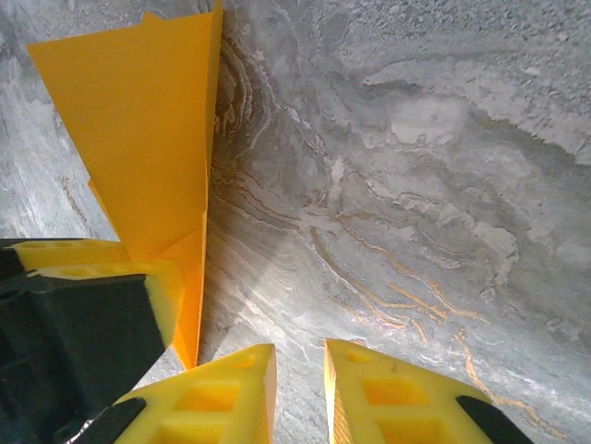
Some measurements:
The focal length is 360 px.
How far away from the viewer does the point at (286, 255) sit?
16.4 cm

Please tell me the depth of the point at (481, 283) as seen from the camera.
11.2 cm

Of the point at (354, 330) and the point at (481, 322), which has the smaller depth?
the point at (481, 322)

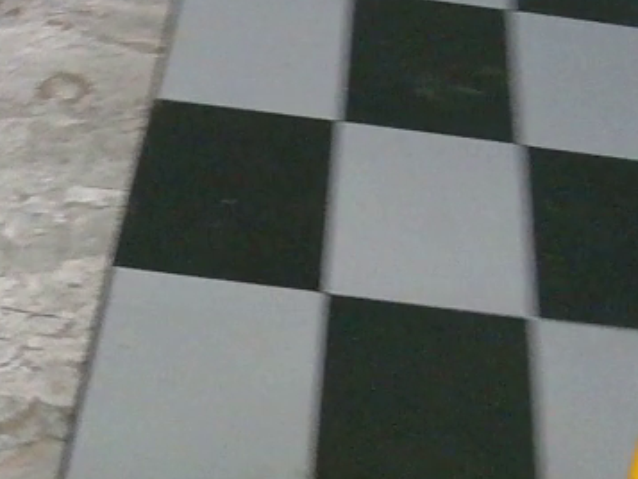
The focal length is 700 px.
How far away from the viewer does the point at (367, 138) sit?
14.9 cm

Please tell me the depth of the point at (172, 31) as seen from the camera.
15.6 cm

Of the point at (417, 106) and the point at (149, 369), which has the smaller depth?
the point at (149, 369)

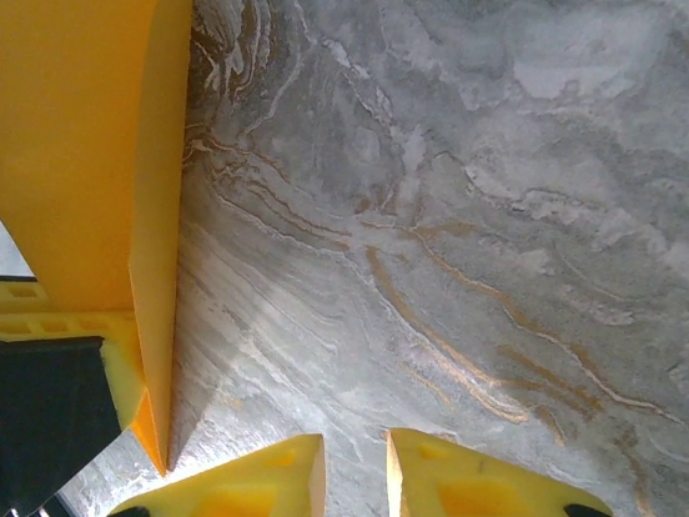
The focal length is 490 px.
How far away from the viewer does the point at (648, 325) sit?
8.4 cm

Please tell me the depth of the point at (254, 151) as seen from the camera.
14.7 cm

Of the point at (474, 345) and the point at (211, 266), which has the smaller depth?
the point at (474, 345)

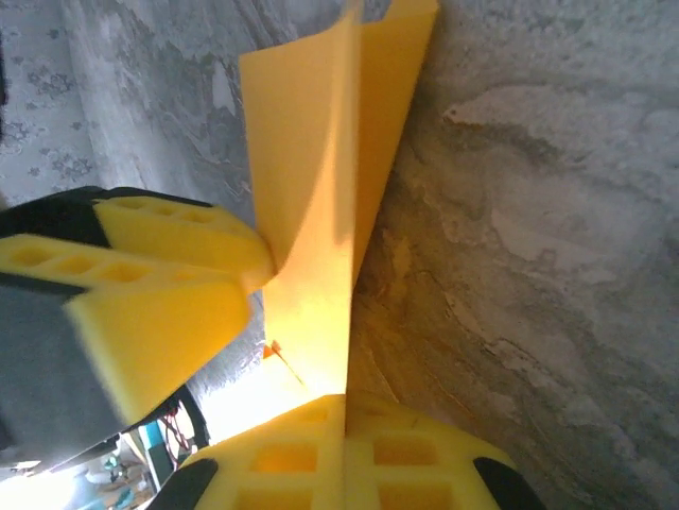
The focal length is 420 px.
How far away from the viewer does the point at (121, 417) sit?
9.8 cm

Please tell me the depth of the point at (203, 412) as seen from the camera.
37.8 cm

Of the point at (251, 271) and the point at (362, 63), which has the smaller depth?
the point at (362, 63)

